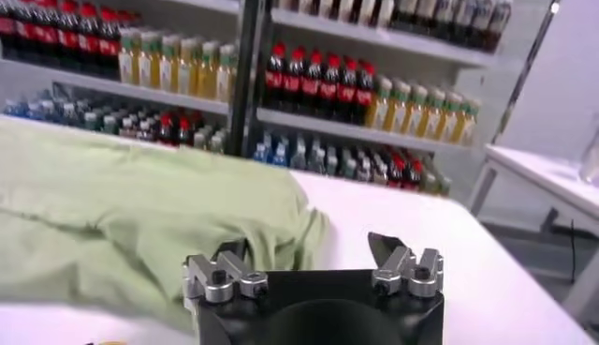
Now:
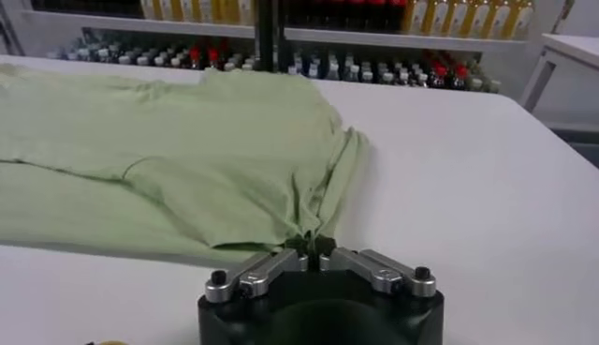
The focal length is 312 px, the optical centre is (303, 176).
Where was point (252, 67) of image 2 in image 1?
[221, 142]
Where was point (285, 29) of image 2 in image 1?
[258, 110]
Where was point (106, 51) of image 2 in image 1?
[72, 105]
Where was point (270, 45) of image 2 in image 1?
[243, 119]
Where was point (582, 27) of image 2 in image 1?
[514, 141]
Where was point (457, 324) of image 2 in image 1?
out of view
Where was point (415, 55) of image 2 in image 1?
[376, 146]
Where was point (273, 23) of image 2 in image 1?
[248, 101]
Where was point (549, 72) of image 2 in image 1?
[492, 177]
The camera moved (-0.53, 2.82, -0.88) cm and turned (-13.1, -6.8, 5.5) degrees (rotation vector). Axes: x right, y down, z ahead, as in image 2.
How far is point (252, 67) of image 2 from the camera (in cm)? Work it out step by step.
In image 1: (221, 142)
Lens distortion: small
With the camera's turn undone = (221, 142) rotated by (13.1, 6.8, -5.5) degrees = (250, 75)
Disparity in y = 75 − 67 = 8 px, too small to triangulate
Depth ≈ 127.2 cm
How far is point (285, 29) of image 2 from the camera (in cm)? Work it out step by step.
In image 1: (258, 110)
Lens distortion: small
With the camera's turn undone = (258, 110) rotated by (13.1, 6.8, -5.5) degrees = (283, 35)
Disparity in y = 35 − 29 = 6 px, too small to triangulate
Depth ≈ 111.5 cm
